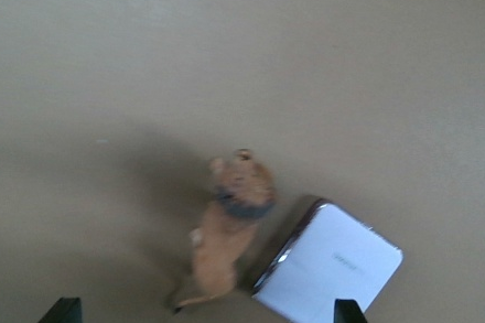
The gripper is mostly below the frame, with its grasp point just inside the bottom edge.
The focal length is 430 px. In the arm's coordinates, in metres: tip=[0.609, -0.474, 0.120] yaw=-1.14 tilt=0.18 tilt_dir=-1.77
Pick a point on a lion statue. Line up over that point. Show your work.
Lion statue: at (233, 225)
Spot straight below the gripper: (192, 202)
Offset right in the picture ≈ 0.020 m
Offset up in the picture ≈ 0.002 m
Picture right, in the arm's axes = (cos(yaw), sin(yaw)) = (cos(-1.14), sin(-1.14)) = (0.418, -0.909)
Picture up, in the arm's axes = (-sin(yaw), cos(yaw)) = (0.909, 0.418)
Move = offset right * picture right + offset up * picture up = 0.020 * (0.418, -0.909) + 0.002 * (0.909, 0.418) = (0.010, -0.017) m
Target = tip + move = (0.609, -0.474) + (0.010, -0.017) = (0.619, -0.491) m
Length of the move = sqrt(0.010^2 + (-0.017)^2) = 0.01972 m
Lined up before moving (within 0.02 m)? 0.01972 < 0.02, so yes
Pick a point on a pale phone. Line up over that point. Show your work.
Pale phone: at (330, 266)
Spot straight below the gripper: (192, 202)
Offset right in the picture ≈ 0.093 m
Offset up in the picture ≈ -0.048 m
Picture right, in the arm's axes = (cos(yaw), sin(yaw)) = (cos(-1.14), sin(-1.14)) = (0.418, -0.909)
Picture up, in the arm's axes = (-sin(yaw), cos(yaw)) = (0.909, 0.418)
Move = offset right * picture right + offset up * picture up = 0.093 * (0.418, -0.909) + (-0.048) * (0.909, 0.418) = (-0.005, -0.105) m
Target = tip + move = (0.609, -0.474) + (-0.005, -0.105) = (0.604, -0.579) m
Length of the move = sqrt((-0.005)^2 + (-0.105)^2) = 0.105 m
Lined up before moving (within 0.02 m)? 0.105 >= 0.02, so no
